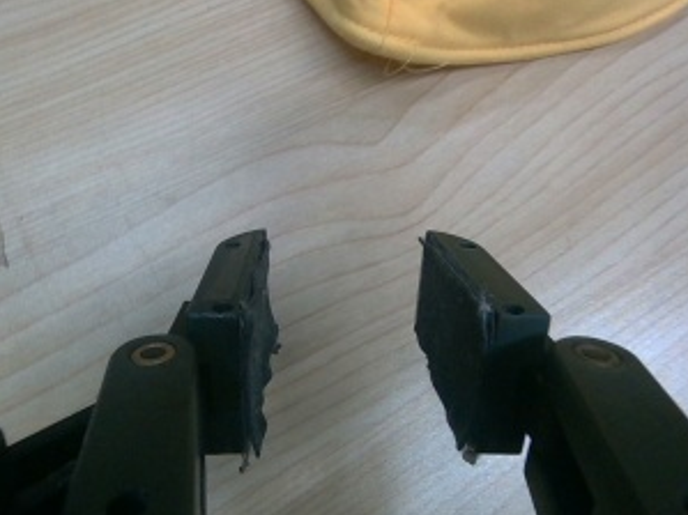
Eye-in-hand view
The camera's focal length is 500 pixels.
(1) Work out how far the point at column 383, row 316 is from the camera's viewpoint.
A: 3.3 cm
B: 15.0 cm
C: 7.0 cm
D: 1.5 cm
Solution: B
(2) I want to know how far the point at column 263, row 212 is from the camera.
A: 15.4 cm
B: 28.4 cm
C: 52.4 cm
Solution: A
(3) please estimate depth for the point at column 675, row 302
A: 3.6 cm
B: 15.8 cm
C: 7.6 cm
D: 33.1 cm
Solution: B
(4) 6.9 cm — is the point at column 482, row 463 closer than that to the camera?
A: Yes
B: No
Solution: B
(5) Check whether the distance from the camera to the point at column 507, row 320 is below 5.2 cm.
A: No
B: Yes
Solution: A
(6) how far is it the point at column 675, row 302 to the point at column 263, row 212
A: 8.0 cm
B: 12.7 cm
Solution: B
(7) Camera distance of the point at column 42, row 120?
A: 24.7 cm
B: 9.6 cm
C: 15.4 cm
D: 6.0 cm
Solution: C
